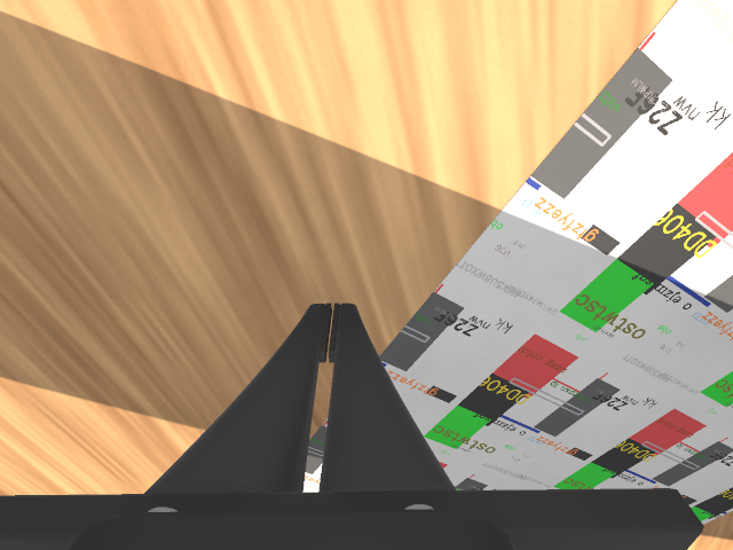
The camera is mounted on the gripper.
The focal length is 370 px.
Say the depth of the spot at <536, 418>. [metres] approx. 0.145 m
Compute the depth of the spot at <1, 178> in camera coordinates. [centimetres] approx. 9.4 cm
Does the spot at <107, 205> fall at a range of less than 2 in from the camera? nope
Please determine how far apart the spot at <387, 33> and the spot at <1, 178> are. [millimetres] approx. 102 mm
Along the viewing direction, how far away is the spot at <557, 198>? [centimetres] approx. 9.8 cm
